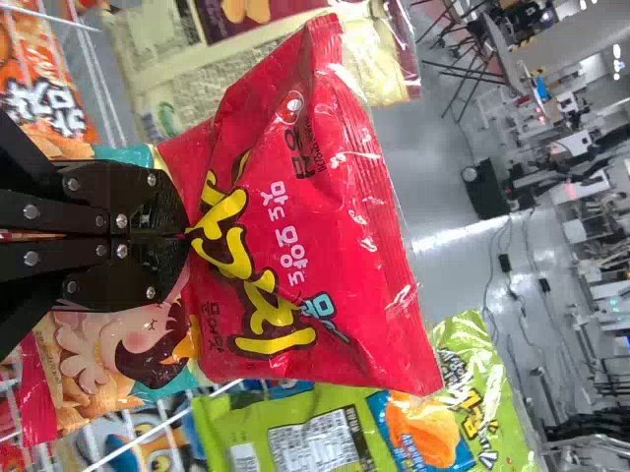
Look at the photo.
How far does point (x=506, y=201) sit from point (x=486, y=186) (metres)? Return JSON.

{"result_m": 0.22}

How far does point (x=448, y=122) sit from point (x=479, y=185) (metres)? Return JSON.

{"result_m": 0.72}

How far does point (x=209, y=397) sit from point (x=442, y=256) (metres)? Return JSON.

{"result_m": 2.99}

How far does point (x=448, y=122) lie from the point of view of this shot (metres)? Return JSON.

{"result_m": 3.87}

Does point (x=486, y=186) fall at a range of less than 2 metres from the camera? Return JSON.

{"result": false}

